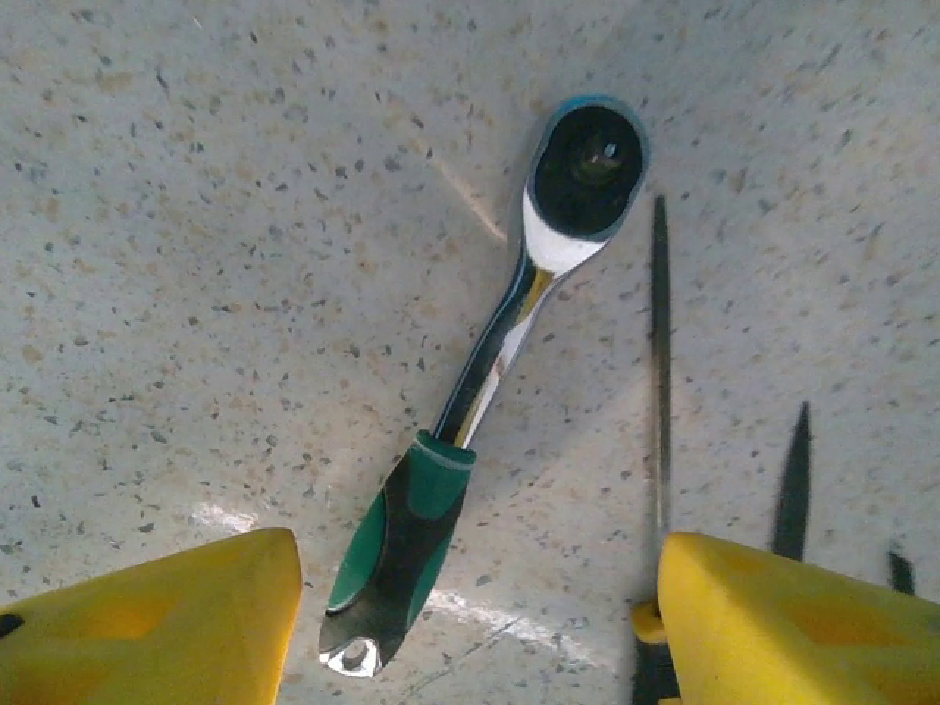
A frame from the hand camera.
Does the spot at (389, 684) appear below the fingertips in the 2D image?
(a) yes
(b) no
(a) yes
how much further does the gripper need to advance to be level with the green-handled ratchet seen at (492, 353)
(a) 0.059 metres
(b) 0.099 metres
(a) 0.059 metres
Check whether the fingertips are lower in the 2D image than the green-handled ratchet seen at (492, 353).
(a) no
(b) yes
(b) yes
